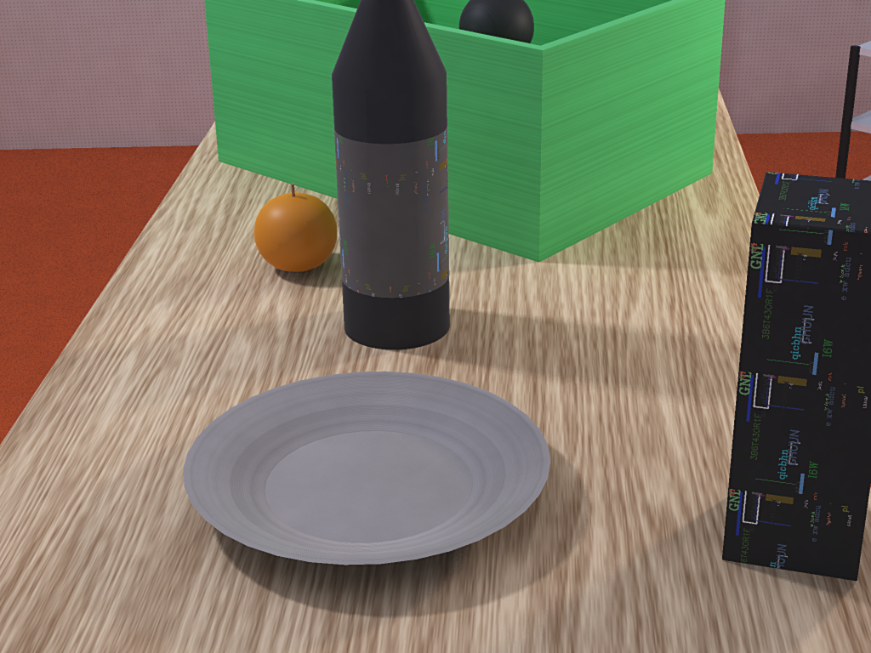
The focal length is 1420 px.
(1) Verify: the box seen at (804, 381) has smaller depth from the camera than the plate seen at (367, 468).
Solution: yep
(2) Is it pixel (245, 93) or pixel (225, 547) that's closer to the camera?
Solution: pixel (225, 547)
(3) Which lies at the greater depth: pixel (623, 190) or pixel (805, 42)?
Solution: pixel (805, 42)
(4) Measured from the camera, is pixel (802, 505) farther than pixel (321, 174)?
Solution: nope
(5) Can you measure the plate seen at (367, 468) to the box seen at (804, 381)? A rough figure will do. Write numbers in words.
Solution: two hundred sixty-nine millimetres
